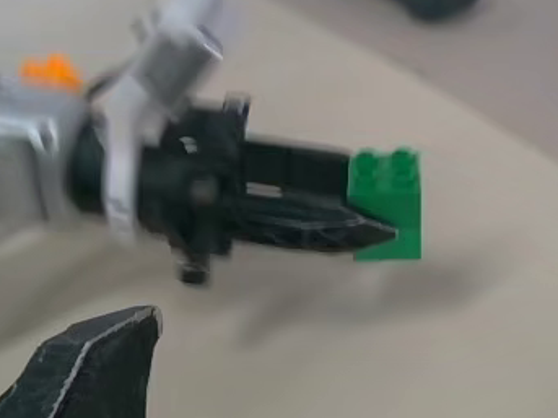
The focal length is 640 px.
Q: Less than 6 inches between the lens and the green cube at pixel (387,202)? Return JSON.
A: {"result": false}
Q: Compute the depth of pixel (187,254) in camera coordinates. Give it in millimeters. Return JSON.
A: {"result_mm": 278}
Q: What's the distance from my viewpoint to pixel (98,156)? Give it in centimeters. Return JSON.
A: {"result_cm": 27.0}
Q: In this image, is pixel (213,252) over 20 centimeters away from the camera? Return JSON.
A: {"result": true}
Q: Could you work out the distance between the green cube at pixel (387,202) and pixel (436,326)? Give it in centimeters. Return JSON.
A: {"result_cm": 6.4}
